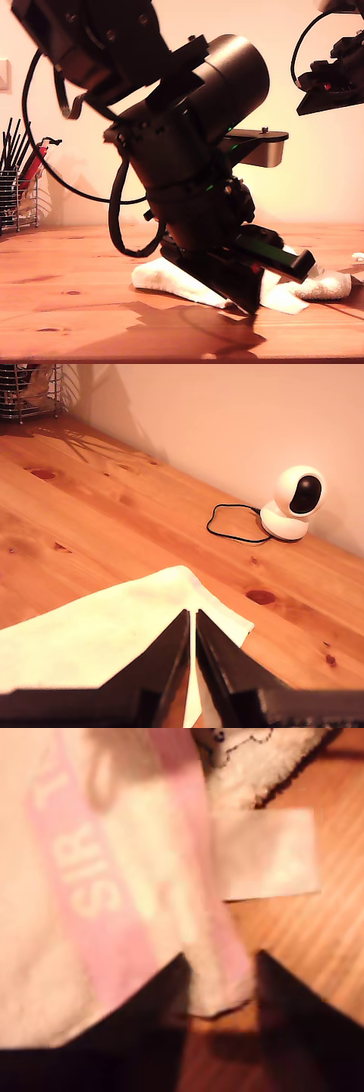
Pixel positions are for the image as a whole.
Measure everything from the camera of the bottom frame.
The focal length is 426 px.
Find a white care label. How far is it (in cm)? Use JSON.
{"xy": [268, 852], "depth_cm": 14.2}
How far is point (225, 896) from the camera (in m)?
0.141
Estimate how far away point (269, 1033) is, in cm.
11.0
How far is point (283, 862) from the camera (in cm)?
14.0
